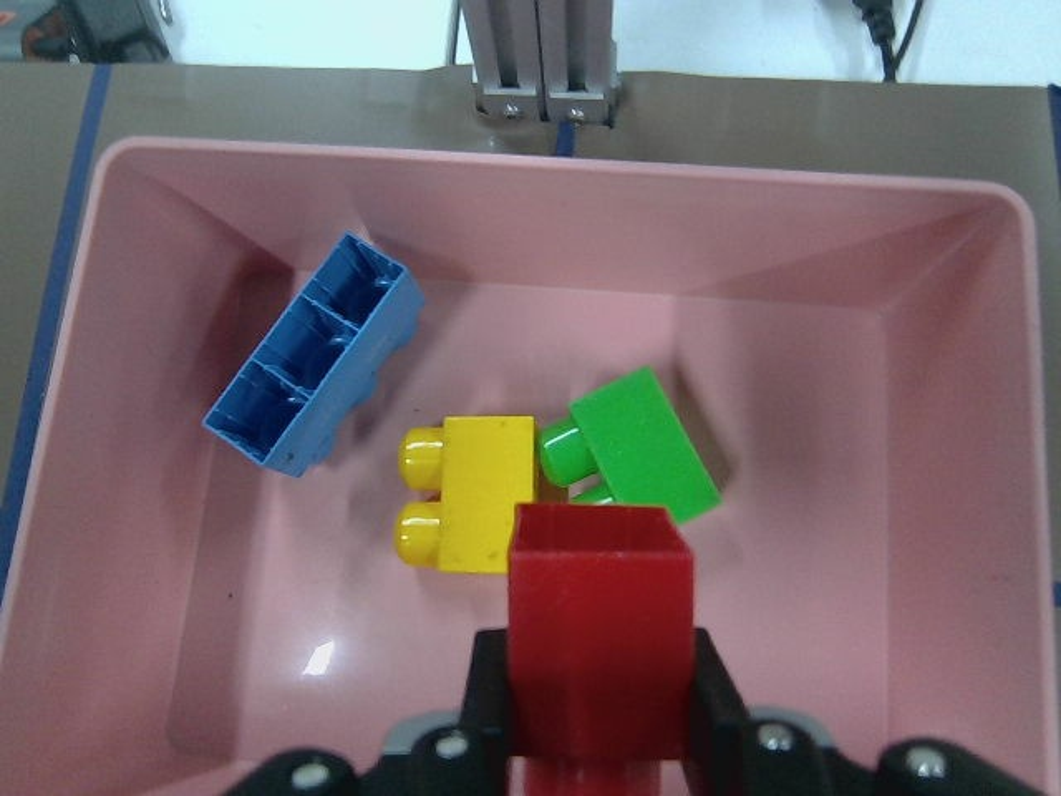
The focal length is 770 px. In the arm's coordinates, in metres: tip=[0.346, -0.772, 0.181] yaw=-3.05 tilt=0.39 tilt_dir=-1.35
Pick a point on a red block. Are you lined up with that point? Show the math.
Red block: pixel (599, 572)
Spot straight below the gripper: (590, 675)
Gap right in the picture ≈ 0.003 m
Gap up in the picture ≈ 0.018 m
Picture right, in the arm's axes = (cos(yaw), sin(yaw)) = (cos(-3.05), sin(-3.05)) = (-0.996, -0.091)
Picture up, in the arm's axes = (-sin(yaw), cos(yaw)) = (0.091, -0.996)
Move = gap right · picture right + gap up · picture up = 0.003 · (-0.996, -0.091) + 0.018 · (0.091, -0.996) = (-0.001, -0.018) m
Goal = tip + move = (0.346, -0.772) + (-0.001, -0.018) = (0.345, -0.790) m
Distance to move = √((-0.001)² + (-0.018)²) = 0.018 m
Lined up (within 0.02 m)? 0.018 < 0.02, so yes
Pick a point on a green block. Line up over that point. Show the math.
Green block: pixel (624, 435)
Spot straight below the gripper: (590, 675)
Gap right in the picture ≈ 0.018 m
Gap up in the picture ≈ 0.082 m
Picture right, in the arm's axes = (cos(yaw), sin(yaw)) = (cos(-3.05), sin(-3.05)) = (-0.996, -0.091)
Picture up, in the arm's axes = (-sin(yaw), cos(yaw)) = (0.091, -0.996)
Move = gap right · picture right + gap up · picture up = 0.018 · (-0.996, -0.091) + 0.082 · (0.091, -0.996) = (-0.010, -0.083) m
Goal = tip + move = (0.346, -0.772) + (-0.010, -0.083) = (0.336, -0.855) m
Distance to move = √((-0.010)² + (-0.083)²) = 0.084 m
Lined up to begin with (within 0.02 m)? 0.084 ≥ 0.02, so no
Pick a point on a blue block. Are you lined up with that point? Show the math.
Blue block: pixel (307, 373)
Spot straight below the gripper: (590, 675)
Gap right in the picture ≈ -0.116 m
Gap up in the picture ≈ 0.114 m
Picture right, in the arm's axes = (cos(yaw), sin(yaw)) = (cos(-3.05), sin(-3.05)) = (-0.996, -0.091)
Picture up, in the arm's axes = (-sin(yaw), cos(yaw)) = (0.091, -0.996)
Move = gap right · picture right + gap up · picture up = -0.116 · (-0.996, -0.091) + 0.114 · (0.091, -0.996) = (0.126, -0.103) m
Goal = tip + move = (0.346, -0.772) + (0.126, -0.103) = (0.472, -0.875) m
Distance to move = √(0.126² + (-0.103)²) = 0.163 m
Lined up (within 0.02 m)? 0.163 ≥ 0.02, so no
